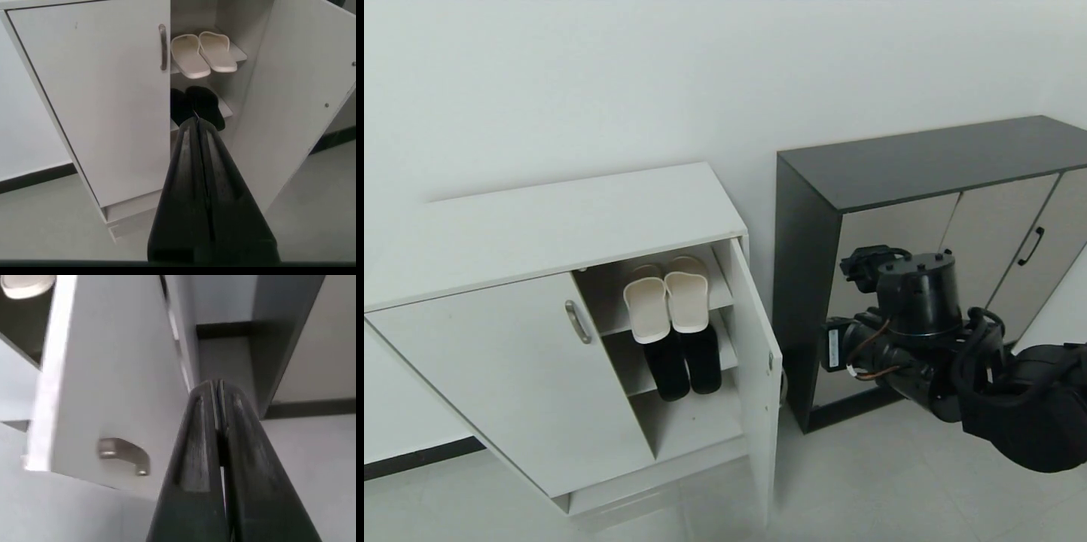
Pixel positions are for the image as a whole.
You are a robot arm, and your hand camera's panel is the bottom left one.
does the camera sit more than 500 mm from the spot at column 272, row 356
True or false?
True

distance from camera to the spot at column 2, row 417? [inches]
35.0

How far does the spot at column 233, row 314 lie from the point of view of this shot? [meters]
0.943

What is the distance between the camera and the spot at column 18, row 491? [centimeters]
103.0

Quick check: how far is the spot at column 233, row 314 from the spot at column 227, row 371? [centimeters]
18.4

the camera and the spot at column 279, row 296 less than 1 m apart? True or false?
True

